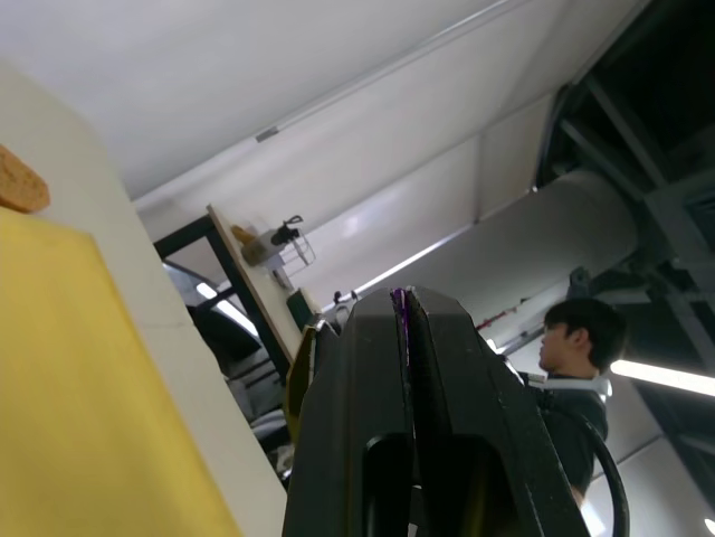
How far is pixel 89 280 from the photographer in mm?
472

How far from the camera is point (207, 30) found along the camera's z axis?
97.5 cm

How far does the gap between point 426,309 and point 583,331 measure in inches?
50.16

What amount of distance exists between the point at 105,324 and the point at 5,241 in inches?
4.94

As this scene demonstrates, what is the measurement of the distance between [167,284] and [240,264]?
0.529m

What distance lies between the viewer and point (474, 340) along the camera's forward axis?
0.235 feet

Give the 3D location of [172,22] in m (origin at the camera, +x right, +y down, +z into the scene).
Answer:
(-0.390, -0.516, 0.914)

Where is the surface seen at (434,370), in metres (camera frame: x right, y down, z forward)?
(0.012, 0.016, 0.066)

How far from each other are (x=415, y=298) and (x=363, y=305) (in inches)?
0.41

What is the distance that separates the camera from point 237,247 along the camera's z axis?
1.341m

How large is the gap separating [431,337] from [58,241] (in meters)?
0.503

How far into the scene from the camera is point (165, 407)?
1.570ft

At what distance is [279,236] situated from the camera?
1.384 m

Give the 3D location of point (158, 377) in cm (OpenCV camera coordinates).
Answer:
(-22.8, 12.5, 49.8)

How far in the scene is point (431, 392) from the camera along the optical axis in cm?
6.5

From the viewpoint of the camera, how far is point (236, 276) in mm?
1255

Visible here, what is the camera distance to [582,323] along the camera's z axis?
1.197 meters

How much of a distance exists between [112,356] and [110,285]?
0.108 m
